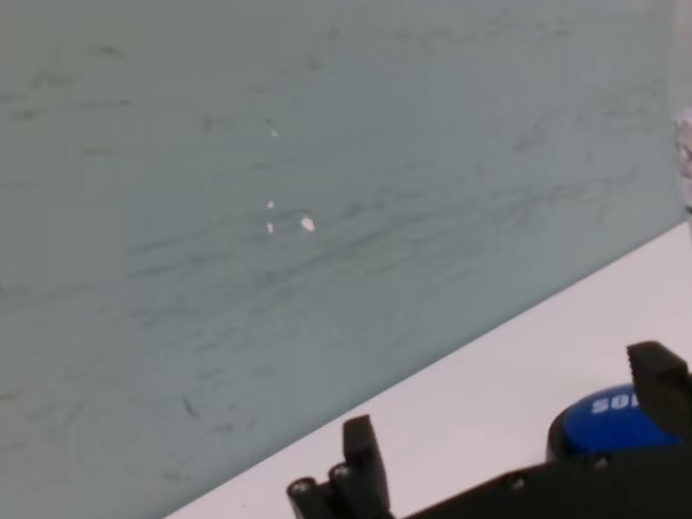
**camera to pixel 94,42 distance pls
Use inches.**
13.7 inches

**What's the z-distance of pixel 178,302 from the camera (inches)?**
14.7 inches

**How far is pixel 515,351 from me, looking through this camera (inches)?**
18.3 inches

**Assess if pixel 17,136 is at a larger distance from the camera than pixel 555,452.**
yes

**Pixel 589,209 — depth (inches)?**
23.6 inches

